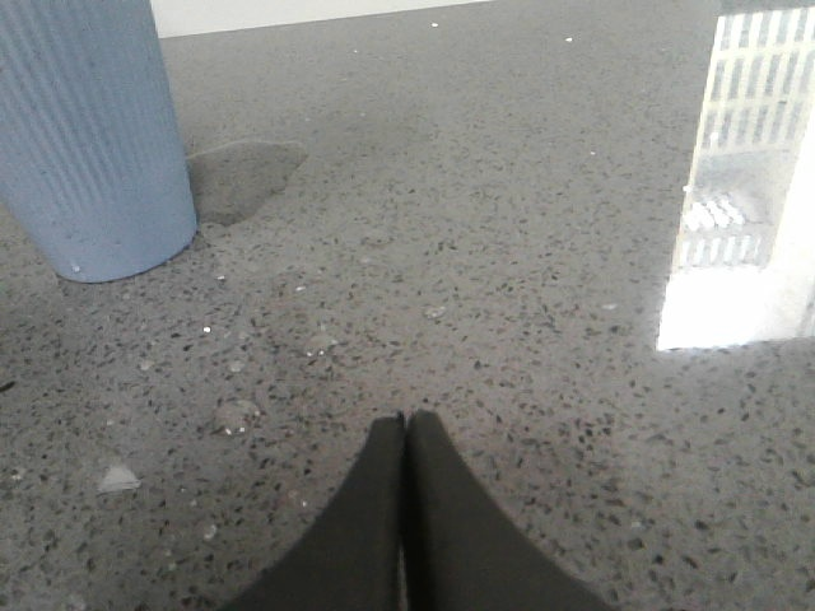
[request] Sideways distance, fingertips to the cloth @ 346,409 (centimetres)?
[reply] This photo doesn't show any cloth.
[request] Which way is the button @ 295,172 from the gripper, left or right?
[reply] This image doesn't seem to have a button in it.
